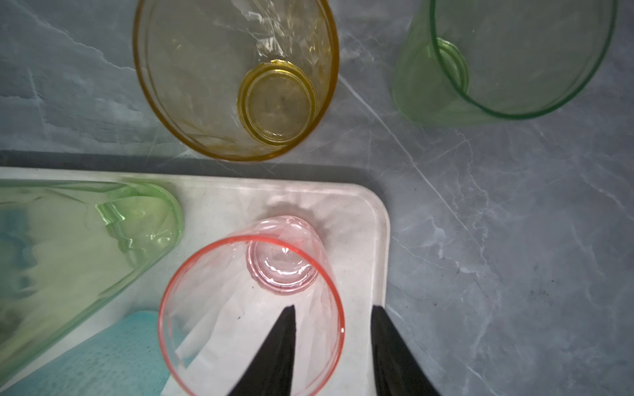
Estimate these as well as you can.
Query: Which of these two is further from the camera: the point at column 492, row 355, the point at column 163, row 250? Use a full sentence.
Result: Comparing how far the point at column 492, row 355 and the point at column 163, row 250 are from the camera, the farther is the point at column 492, row 355.
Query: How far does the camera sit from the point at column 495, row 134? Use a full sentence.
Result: The camera is separated from the point at column 495, row 134 by 7.6 inches.
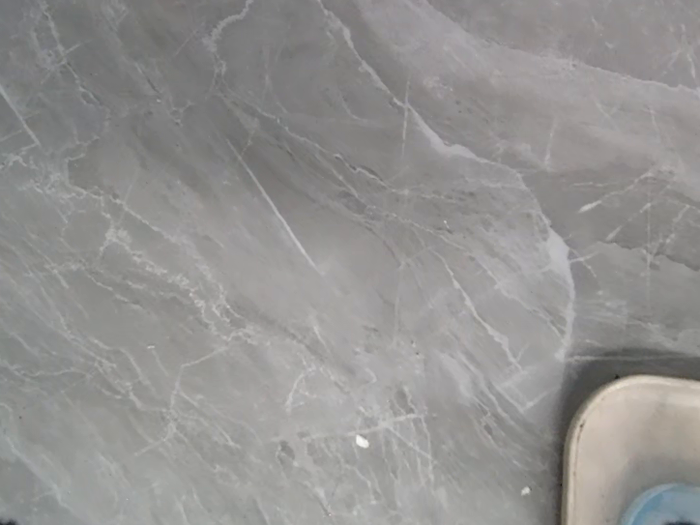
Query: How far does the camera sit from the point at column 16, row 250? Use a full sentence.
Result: The camera is separated from the point at column 16, row 250 by 10.4 inches.
